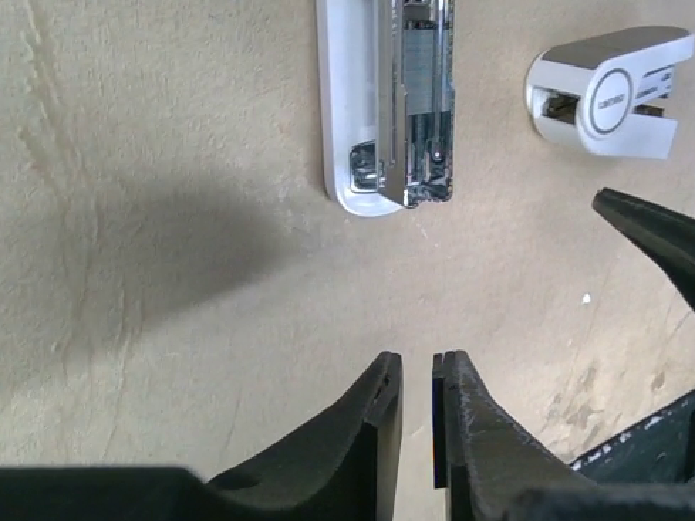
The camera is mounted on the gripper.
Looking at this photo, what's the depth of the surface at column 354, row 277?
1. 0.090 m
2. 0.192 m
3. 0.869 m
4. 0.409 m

2. 0.192 m

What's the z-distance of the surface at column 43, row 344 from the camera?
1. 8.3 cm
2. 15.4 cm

2. 15.4 cm

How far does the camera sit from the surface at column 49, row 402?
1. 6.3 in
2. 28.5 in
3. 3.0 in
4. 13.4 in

1. 6.3 in

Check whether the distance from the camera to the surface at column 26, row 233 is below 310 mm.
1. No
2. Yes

2. Yes

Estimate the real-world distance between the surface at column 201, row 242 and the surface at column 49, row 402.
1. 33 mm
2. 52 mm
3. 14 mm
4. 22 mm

2. 52 mm

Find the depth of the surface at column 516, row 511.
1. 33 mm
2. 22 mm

1. 33 mm

